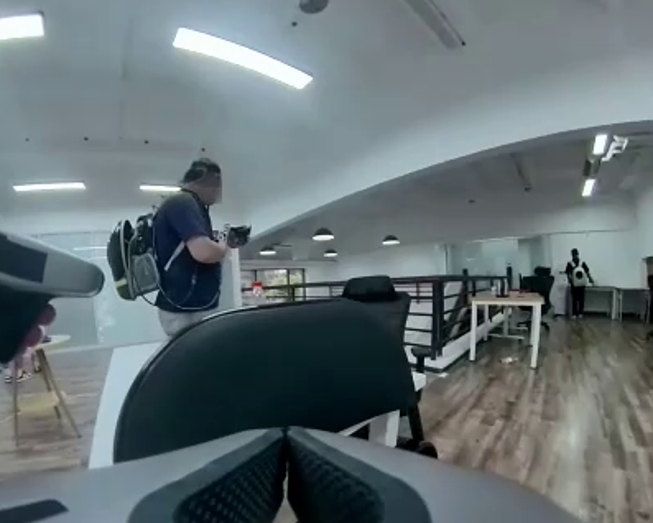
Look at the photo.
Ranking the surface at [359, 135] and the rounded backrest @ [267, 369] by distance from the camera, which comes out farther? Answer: the surface at [359, 135]
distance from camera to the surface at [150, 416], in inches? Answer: about 5.6in
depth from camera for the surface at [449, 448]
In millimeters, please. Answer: about 1162mm
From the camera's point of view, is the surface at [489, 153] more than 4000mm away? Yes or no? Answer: no
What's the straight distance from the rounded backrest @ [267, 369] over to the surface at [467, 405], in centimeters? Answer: about 209.0cm
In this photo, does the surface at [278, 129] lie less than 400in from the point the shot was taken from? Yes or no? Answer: yes
